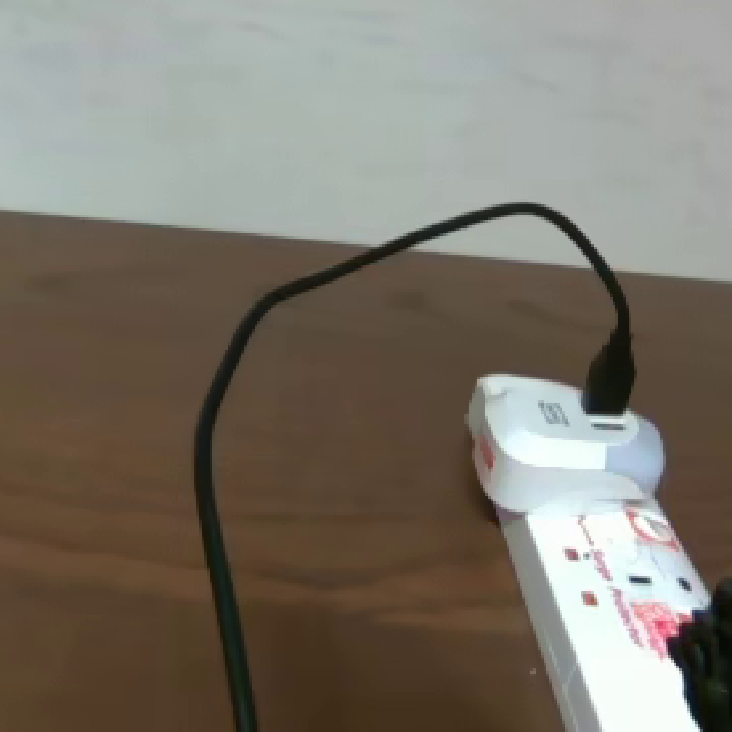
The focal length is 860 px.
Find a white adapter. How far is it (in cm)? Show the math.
Position in the image: (566, 462)
Edges: (534, 626), (699, 576)
Span in the image = sqrt((699 - 534)^2 + (626 - 576)^2) = 172 px
Real span: about 6.7 cm
Depth = focal length * real span / span in the image = 860 * 6.7 / 172 = 33.5 cm
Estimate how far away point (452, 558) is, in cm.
35.4
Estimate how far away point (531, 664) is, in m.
0.310
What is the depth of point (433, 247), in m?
0.626
